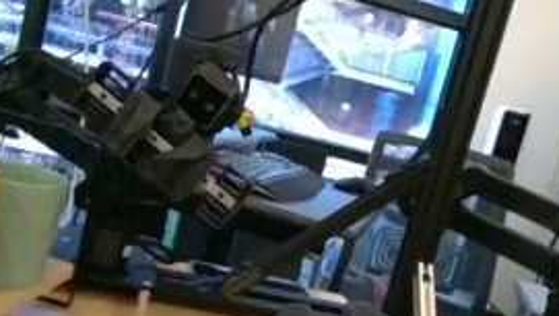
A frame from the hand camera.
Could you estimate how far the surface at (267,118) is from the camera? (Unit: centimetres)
371.7 centimetres

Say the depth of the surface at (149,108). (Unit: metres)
0.609 metres

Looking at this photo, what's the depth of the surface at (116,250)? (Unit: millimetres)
753 millimetres

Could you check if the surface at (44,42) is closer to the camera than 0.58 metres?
No

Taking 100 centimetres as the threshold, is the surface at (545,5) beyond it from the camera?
Yes

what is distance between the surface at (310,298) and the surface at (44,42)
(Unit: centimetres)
81.7 centimetres

